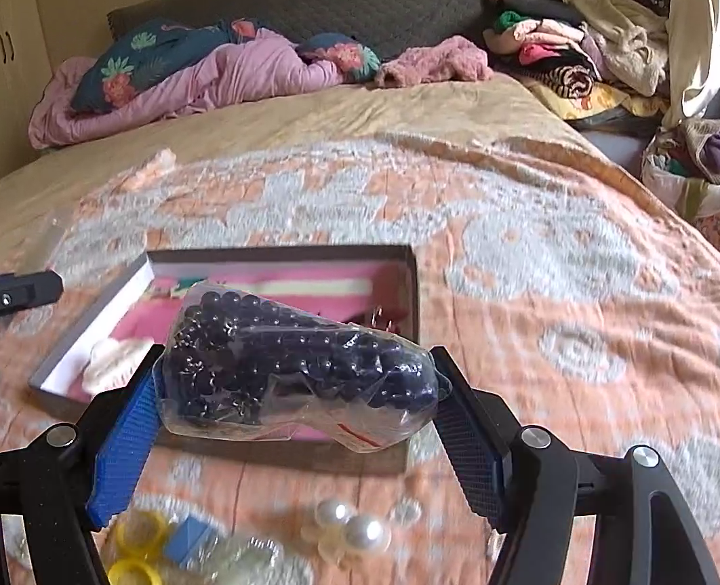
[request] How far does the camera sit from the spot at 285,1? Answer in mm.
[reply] approximately 1671 mm
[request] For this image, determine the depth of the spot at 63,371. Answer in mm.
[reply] approximately 300 mm
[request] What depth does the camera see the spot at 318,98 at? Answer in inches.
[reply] approximately 50.1 in
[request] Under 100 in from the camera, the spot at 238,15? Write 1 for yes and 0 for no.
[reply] 1
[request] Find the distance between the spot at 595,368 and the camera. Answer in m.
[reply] approximately 0.291 m
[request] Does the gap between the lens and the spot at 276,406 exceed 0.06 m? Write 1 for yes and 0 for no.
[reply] 1
